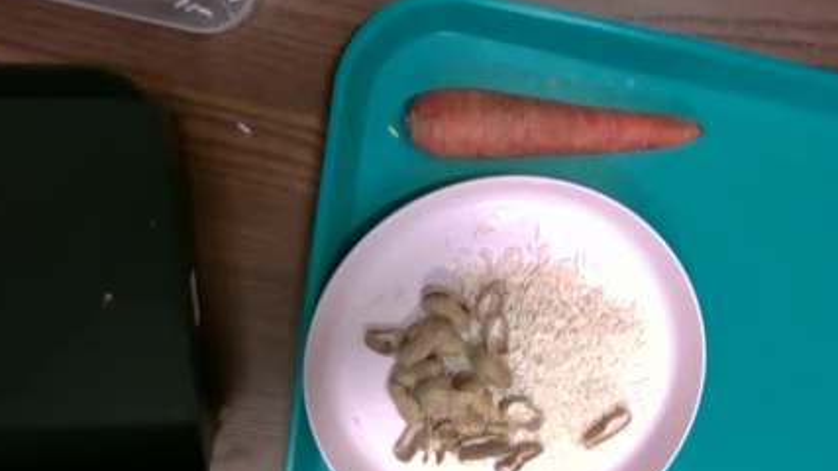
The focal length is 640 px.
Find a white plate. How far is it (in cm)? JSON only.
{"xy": [497, 214], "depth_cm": 28.4}
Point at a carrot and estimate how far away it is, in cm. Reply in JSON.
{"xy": [473, 124], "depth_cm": 25.5}
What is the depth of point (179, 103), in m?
0.267
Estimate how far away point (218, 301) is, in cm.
29.1
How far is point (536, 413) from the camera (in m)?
0.301
